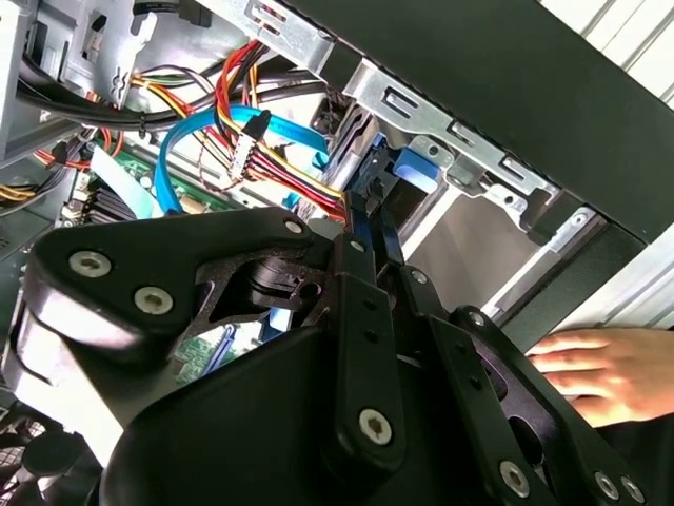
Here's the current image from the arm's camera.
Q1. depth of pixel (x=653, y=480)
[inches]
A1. about 20 in

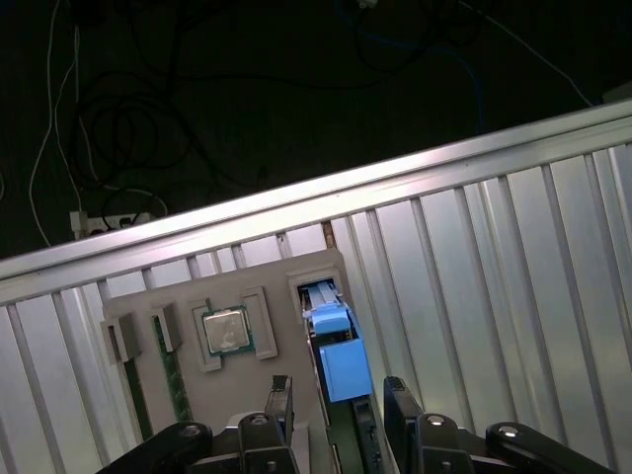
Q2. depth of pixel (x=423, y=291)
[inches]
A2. about 13 in

